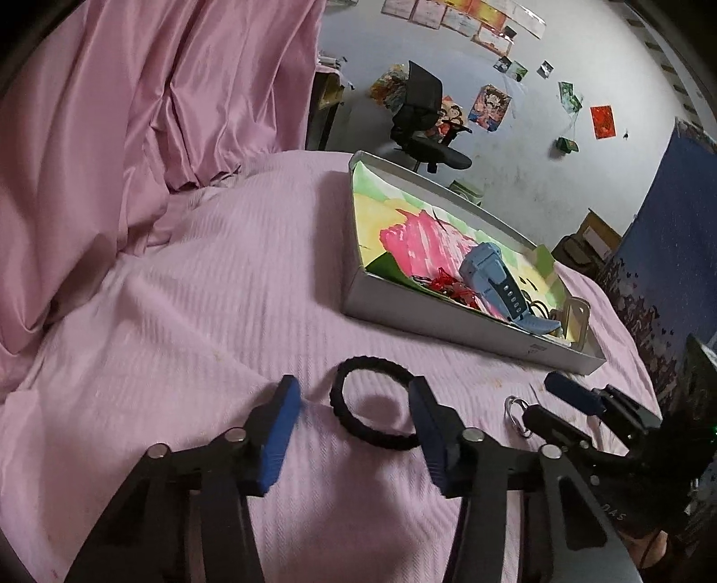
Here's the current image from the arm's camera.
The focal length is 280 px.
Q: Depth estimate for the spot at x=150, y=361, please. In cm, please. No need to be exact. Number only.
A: 9
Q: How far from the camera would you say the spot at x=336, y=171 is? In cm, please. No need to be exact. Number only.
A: 33
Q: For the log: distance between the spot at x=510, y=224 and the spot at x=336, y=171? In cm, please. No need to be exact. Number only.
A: 230
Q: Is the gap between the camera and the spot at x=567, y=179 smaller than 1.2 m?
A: No
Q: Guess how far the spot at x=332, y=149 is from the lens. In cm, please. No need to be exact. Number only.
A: 174
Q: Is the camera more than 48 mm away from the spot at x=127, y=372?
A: Yes
